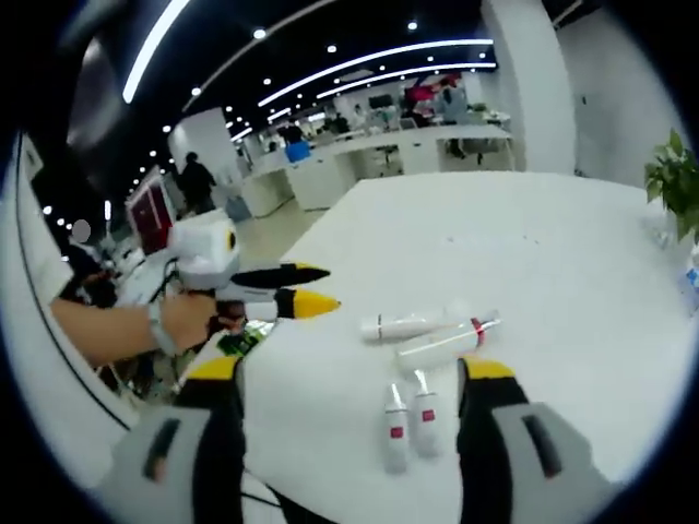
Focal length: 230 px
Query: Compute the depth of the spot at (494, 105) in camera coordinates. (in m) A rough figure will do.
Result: It's 3.9 m away.
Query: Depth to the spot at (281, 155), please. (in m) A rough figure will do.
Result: The camera is 3.0 m from the spot at (281, 155).
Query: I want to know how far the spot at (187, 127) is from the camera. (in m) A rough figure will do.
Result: I'd say 3.0 m.
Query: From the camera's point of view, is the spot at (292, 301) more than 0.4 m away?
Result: nope
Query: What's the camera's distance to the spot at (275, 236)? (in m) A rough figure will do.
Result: 2.8 m.
